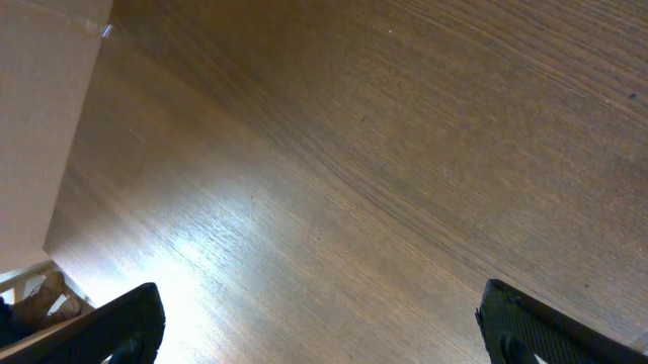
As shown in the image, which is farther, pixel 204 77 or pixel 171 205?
pixel 171 205

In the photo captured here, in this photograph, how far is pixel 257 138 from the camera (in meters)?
0.359

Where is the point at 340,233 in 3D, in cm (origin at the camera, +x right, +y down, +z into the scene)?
(1.6, 5.1, 33.6)

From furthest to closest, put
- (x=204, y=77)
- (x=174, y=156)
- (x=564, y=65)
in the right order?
(x=174, y=156) → (x=204, y=77) → (x=564, y=65)

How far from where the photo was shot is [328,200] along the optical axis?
1.104 feet

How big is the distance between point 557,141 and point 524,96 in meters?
0.043

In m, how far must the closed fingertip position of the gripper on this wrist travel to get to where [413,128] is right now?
0.233

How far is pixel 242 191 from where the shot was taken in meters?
0.375

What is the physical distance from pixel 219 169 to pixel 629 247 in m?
0.386

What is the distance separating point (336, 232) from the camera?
337 mm

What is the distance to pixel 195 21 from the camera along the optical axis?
1.221 ft

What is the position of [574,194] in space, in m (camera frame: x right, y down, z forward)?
(0.198, 0.009, 0.258)

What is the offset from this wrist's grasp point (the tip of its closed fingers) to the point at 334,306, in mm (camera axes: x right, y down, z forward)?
(11, 98, 252)

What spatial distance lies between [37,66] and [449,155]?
0.493 metres

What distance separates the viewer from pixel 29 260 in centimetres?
53.7

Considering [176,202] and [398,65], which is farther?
[176,202]

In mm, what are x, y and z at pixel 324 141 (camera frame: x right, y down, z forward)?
(0, -42, 331)

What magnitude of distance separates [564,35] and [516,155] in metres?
0.095

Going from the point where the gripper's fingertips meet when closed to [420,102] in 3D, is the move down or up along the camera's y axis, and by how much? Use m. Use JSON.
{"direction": "up", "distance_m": 0.105}

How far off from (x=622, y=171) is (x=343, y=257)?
0.788 feet

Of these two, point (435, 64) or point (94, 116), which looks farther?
point (94, 116)

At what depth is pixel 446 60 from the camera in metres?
0.281

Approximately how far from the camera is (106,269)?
482 millimetres

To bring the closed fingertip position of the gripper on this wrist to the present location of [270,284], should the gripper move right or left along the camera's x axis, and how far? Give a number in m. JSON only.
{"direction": "left", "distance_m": 0.061}

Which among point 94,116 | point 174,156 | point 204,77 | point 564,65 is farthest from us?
point 94,116

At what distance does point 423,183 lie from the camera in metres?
0.300

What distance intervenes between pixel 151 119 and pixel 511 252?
426 millimetres
